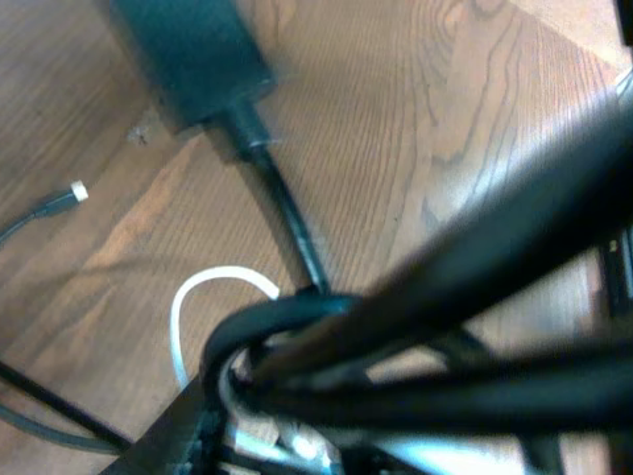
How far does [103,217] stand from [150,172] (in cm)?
4.7

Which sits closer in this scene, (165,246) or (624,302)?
(165,246)

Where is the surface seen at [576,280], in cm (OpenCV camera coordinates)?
(24.5, 4.1, 42.4)

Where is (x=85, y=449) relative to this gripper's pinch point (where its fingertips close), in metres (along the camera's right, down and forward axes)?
(-0.105, 0.071, 0.106)

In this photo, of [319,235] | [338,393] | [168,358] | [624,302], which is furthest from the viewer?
[624,302]

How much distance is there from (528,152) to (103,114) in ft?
1.422

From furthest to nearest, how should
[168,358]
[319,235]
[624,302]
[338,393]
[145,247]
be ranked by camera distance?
[624,302] → [319,235] → [145,247] → [168,358] → [338,393]

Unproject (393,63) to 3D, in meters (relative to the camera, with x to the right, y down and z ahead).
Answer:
(0.082, -0.186, 0.468)

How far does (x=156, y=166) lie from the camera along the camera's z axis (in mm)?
290

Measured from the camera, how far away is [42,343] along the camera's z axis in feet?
0.700

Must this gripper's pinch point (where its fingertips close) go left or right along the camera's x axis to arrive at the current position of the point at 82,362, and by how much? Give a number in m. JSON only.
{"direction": "left", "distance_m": 0.116}

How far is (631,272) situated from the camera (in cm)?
42.8

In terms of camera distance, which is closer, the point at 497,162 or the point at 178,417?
the point at 178,417

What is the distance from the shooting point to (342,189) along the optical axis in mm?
352

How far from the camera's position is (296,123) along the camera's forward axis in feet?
1.199

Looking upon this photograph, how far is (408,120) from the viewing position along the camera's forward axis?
43.1 cm

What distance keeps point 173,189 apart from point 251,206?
2.20 inches

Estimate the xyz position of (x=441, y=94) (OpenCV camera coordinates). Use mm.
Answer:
(134, -155, 477)

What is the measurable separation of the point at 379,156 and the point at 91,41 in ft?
0.830

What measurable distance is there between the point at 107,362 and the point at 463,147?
38.0 centimetres

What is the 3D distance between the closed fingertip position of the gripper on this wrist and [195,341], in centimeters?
16.8

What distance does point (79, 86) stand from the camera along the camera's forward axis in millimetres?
293

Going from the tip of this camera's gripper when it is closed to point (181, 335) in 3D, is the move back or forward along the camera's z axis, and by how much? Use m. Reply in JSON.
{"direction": "forward", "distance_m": 0.151}

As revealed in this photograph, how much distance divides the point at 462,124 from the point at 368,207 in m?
0.184

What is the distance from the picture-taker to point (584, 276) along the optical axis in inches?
16.97

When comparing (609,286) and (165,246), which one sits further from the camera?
(609,286)

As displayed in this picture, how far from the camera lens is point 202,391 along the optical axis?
78mm
